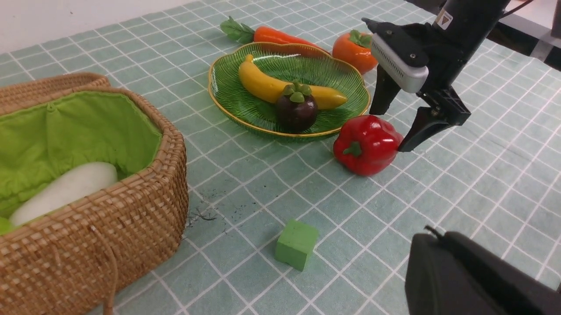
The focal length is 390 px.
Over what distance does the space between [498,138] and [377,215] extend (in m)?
0.296

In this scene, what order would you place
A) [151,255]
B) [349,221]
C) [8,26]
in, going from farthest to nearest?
1. [8,26]
2. [349,221]
3. [151,255]

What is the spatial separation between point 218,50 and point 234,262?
468 mm

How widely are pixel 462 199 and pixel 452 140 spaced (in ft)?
0.408

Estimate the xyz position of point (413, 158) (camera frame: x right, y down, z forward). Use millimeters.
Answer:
(194, -6, 596)

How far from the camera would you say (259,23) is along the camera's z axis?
33.97 inches

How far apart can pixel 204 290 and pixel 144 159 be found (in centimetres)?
15.3

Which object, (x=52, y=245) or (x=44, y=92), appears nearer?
(x=52, y=245)

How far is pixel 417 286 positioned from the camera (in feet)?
0.348

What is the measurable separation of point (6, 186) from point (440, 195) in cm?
52.0

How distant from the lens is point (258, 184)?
0.525m

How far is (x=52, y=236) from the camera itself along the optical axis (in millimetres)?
296

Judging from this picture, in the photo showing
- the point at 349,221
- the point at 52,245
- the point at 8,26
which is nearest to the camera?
the point at 52,245

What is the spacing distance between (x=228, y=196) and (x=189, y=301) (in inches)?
5.72

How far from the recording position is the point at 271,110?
614mm

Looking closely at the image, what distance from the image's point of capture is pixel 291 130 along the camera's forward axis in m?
0.560

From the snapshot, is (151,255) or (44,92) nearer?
(151,255)

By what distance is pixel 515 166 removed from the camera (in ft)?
2.004

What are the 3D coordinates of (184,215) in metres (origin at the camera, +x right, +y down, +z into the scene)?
(-0.107, 0.058, 0.428)

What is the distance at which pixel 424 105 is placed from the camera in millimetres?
694

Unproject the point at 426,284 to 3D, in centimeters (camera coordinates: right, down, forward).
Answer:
(3.4, 2.9, 9.5)

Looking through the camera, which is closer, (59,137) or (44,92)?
(59,137)

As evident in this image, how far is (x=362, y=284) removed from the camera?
435 millimetres
